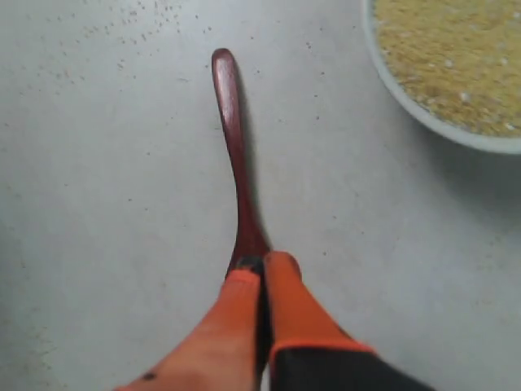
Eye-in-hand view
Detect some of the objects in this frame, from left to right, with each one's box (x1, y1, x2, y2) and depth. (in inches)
dark red wooden spoon: [212, 49, 269, 274]; 9.2 in
white bowl: [362, 0, 521, 154]; 6.8 in

